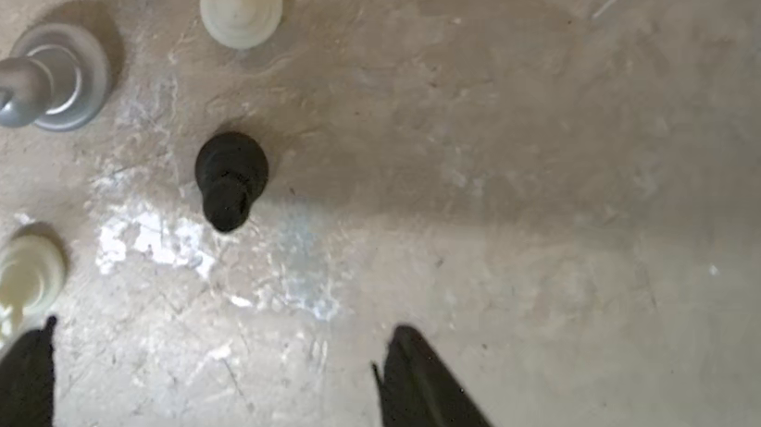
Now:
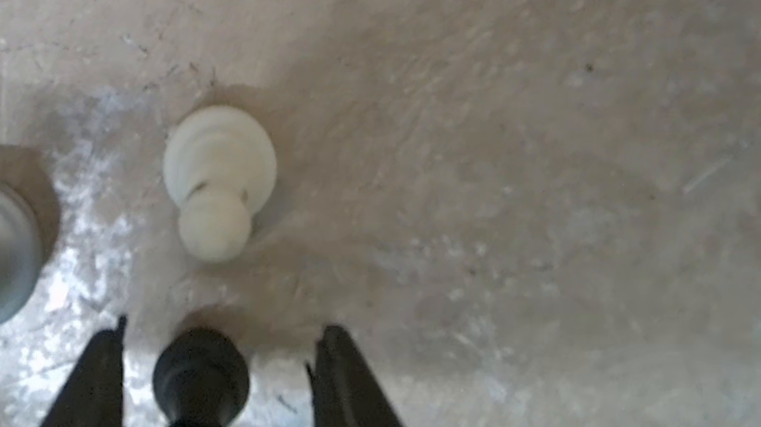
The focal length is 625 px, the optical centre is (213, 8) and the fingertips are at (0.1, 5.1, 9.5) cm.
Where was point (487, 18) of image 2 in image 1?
out of view
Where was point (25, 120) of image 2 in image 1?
out of view
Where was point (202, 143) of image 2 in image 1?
out of view
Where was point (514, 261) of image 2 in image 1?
[466, 76]
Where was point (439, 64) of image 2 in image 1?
out of view
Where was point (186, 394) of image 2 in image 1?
[223, 161]
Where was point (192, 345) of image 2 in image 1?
[226, 138]
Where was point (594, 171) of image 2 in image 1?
[523, 4]
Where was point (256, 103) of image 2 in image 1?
out of view
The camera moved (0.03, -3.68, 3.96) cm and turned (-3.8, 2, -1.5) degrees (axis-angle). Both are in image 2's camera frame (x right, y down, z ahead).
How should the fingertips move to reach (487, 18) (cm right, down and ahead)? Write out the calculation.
Match in image 1: out of view, so can't triangulate
Depth by eye ~ 11.2 cm
Right of the camera = (x - centre x) * depth / focal length = (487 - 213) * 11.2 / 625 = 4.9 cm
Down from the camera = (y - centre y) * depth / focal length = (18 - 8) * 11.2 / 625 = 0.2 cm
From the fingertips = (right, down, depth) - fingertips = (4.9, 0.2, 11.2) - (0.1, 5.1, 9.5) = (4.8, -4.9, 1.7) cm
Is that point where the fingertips would close? no
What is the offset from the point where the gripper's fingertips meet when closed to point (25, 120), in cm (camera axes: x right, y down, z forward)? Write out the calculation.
Match in image 1: out of view, so can't triangulate
Depth by eye ~ 11.5 cm
Right of the camera ~ -3.5 cm
Down from the camera ~ 1.9 cm
From the fingertips = (right, down, depth) - fingertips = (-3.5, 1.9, 11.5) - (0.1, 5.1, 9.5) = (-3.6, -3.2, 2.0) cm
Is that point where the fingertips would close? no
